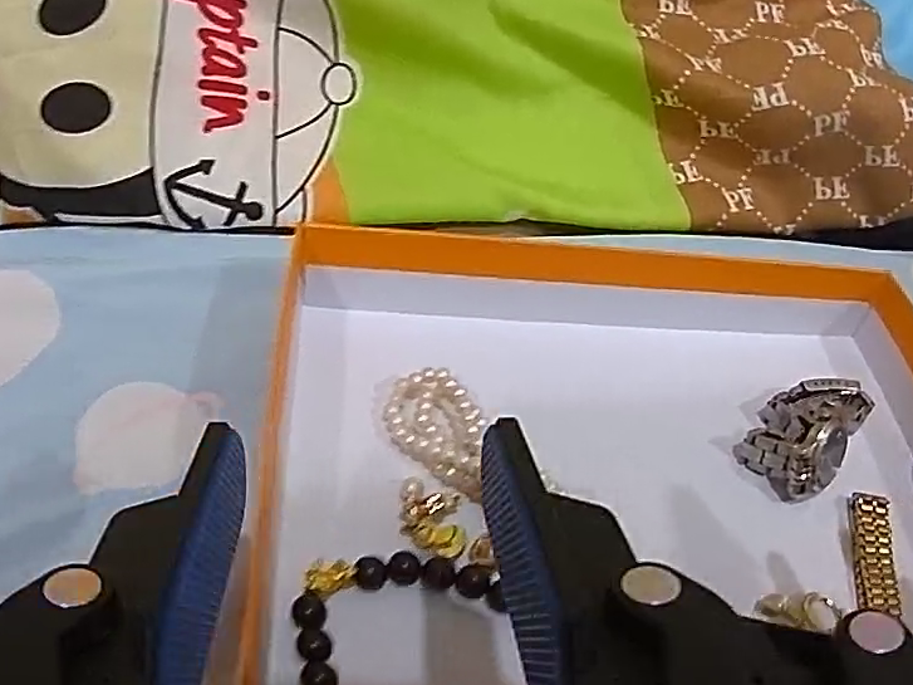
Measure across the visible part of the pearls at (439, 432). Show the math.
Real size ≈ 2.3 cm
Edge pixels: (417, 462), (470, 394)
Size in pixels = sqrt((470 - 417)^2 + (462 - 394)^2) = 86 px
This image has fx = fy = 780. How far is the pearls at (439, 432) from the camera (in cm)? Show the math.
Depth = focal length * real size / size in pixels = 780 * 2.3 / 86 = 20.9 cm
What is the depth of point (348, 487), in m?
0.18
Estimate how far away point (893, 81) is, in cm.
29.1
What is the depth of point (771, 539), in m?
0.18
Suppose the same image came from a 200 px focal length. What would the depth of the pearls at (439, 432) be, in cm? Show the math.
Depth = focal length * real size / size in pixels = 200 * 2.3 / 86 = 5.3 cm
